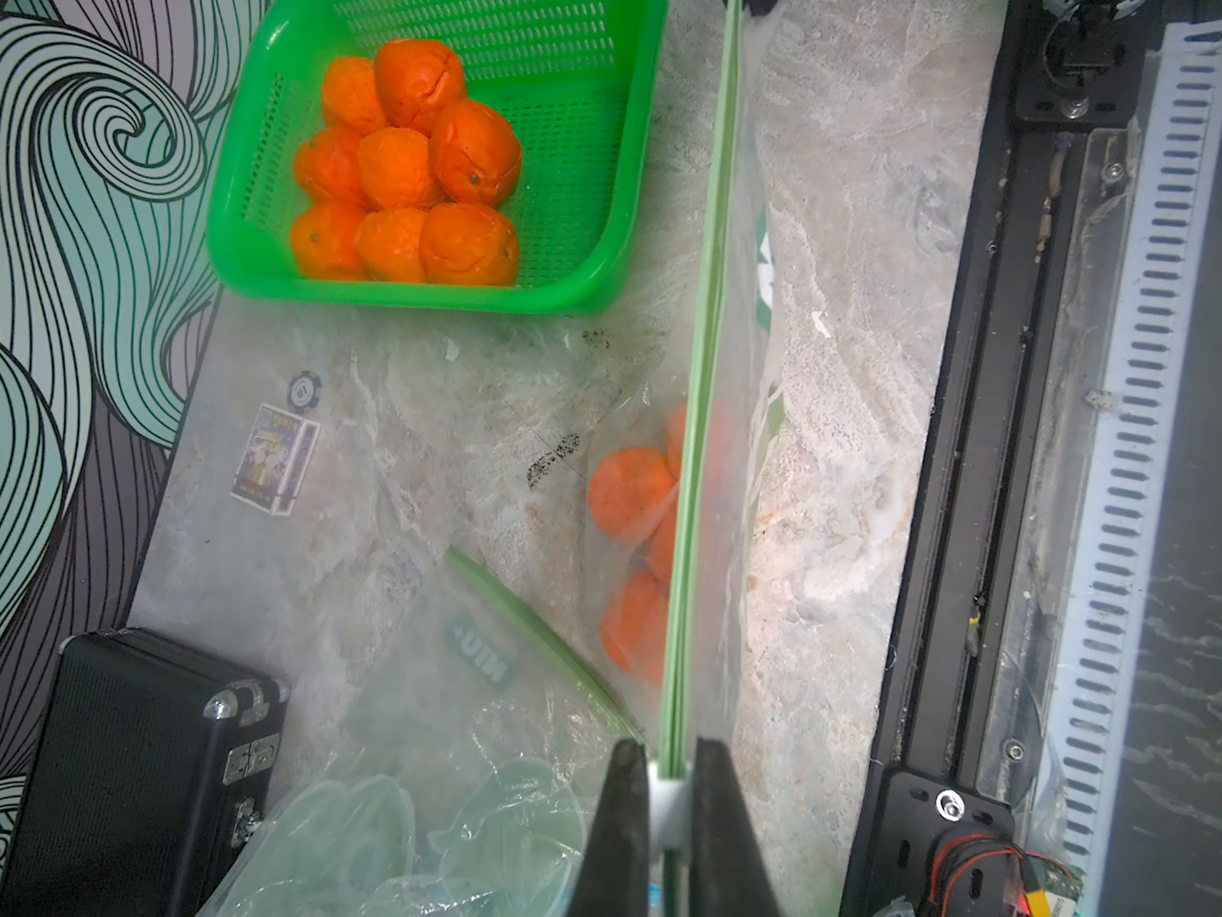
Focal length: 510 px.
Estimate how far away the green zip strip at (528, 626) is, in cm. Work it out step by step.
Physical size ≈ 21.7 cm
Edges: (450, 547), (643, 743)
Apparent size = √((643 - 450)² + (743 - 547)²) = 275 px
Distance = focal length × physical size / apparent size = 510 × 21.7 / 275 = 40.2 cm
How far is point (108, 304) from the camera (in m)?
0.501
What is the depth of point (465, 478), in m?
0.445
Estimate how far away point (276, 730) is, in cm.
44.5
